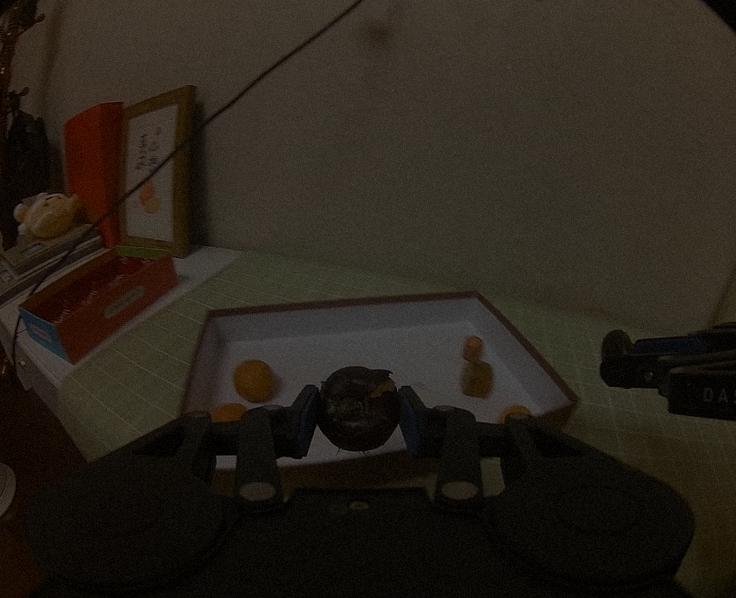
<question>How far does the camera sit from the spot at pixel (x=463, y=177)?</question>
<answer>~46.2 centimetres</answer>
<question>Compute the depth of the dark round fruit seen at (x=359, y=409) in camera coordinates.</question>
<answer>~13.1 centimetres</answer>
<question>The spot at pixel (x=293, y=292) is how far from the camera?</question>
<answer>~48.7 centimetres</answer>
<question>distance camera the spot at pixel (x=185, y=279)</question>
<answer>~52.8 centimetres</answer>
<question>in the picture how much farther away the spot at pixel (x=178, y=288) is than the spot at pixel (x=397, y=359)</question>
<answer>~13.4 centimetres</answer>
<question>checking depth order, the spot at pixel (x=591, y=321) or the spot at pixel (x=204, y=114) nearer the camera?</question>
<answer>the spot at pixel (x=591, y=321)</answer>
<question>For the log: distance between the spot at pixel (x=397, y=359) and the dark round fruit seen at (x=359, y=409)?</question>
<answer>~23.7 centimetres</answer>
